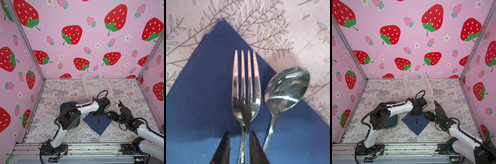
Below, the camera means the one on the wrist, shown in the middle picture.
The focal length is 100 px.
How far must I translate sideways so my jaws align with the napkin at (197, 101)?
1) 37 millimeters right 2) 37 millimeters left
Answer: 2)
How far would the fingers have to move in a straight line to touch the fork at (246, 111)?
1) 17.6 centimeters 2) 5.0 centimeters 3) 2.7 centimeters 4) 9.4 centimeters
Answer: 3)
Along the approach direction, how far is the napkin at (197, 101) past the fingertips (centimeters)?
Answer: 1.1 centimeters
